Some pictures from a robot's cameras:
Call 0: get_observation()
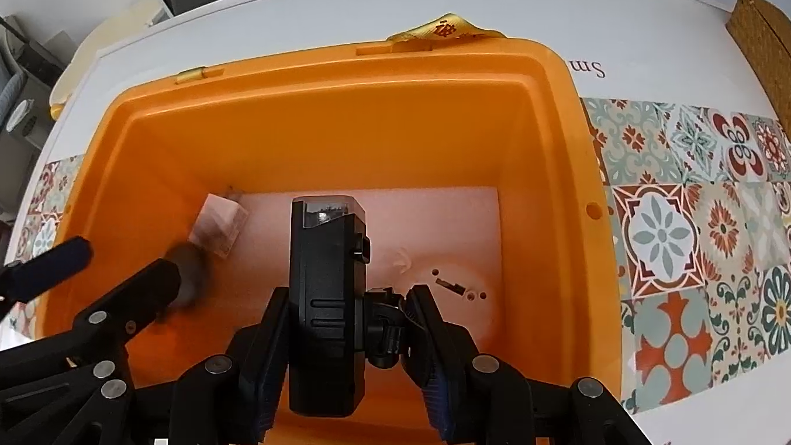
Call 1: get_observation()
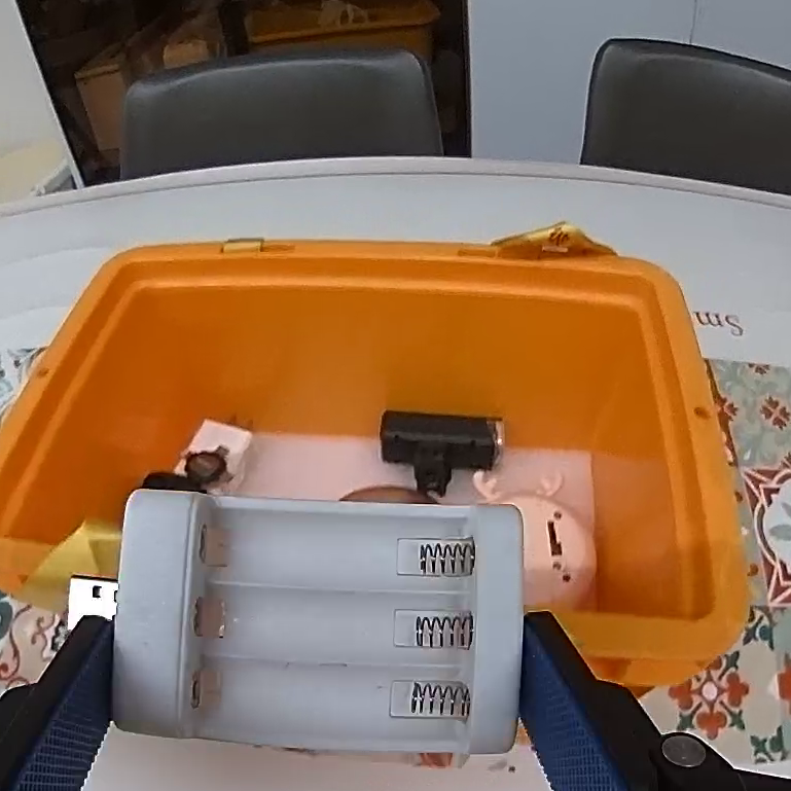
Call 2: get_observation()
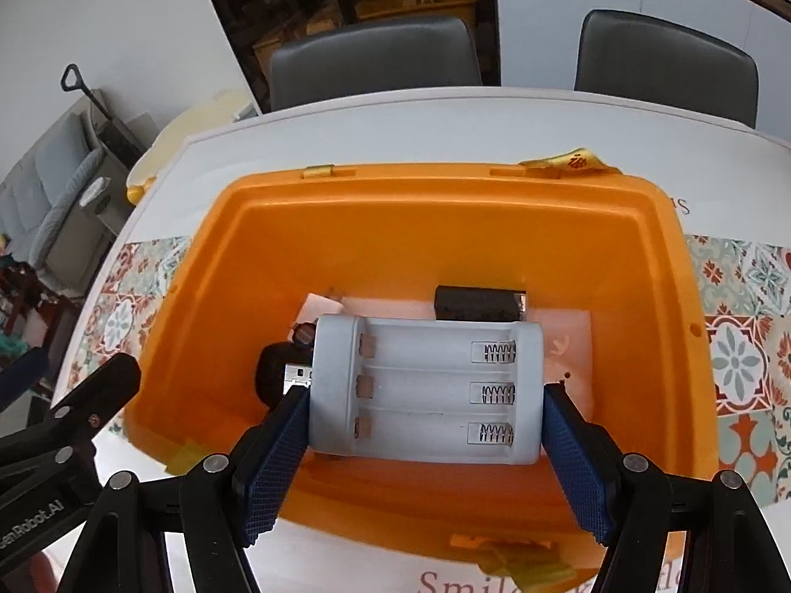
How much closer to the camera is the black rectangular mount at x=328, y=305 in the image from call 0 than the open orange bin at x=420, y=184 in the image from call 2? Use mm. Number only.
100
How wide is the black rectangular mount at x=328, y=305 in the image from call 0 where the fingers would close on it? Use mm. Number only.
22
